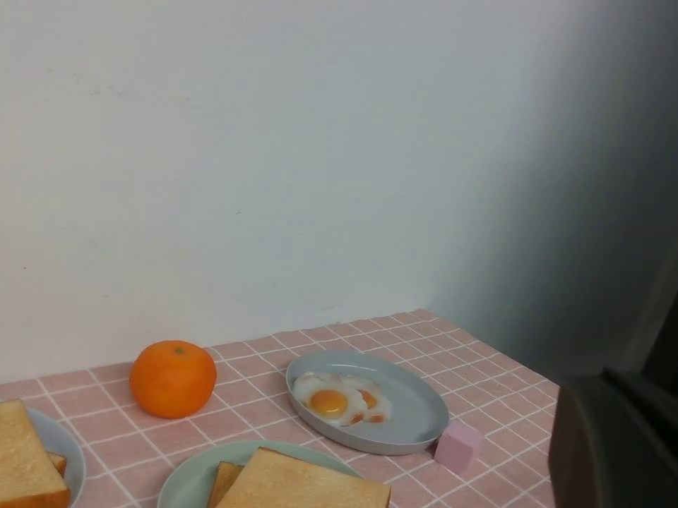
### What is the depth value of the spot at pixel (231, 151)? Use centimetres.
66 cm

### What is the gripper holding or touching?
Nothing that can be seen

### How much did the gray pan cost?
I can't tell the pan's price from the photo.

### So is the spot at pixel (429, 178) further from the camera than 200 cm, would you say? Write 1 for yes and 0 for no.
0

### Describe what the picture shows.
A tiled surface holds an orange fruit, plates with toasted bread, a gray pan with fried eggs and a small pink block, in front of a plain light wall.

